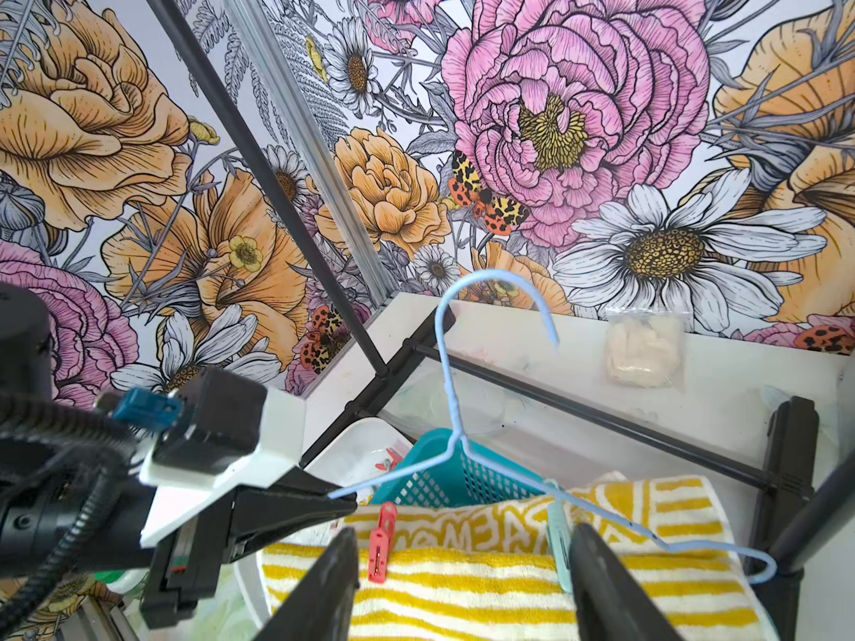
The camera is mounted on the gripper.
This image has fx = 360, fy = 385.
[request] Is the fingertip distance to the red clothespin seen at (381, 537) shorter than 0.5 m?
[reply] yes
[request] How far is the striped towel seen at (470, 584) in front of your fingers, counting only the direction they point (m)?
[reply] approximately 0.091 m
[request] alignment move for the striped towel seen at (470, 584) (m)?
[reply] right 0.004 m; down 0.172 m
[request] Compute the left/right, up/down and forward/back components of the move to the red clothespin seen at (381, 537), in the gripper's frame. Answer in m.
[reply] left 0.063 m; down 0.160 m; forward 0.115 m
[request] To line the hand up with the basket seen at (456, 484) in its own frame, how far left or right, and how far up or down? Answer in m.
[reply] left 0.012 m; down 0.286 m
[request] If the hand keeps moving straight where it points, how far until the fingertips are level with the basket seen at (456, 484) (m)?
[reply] approximately 0.277 m
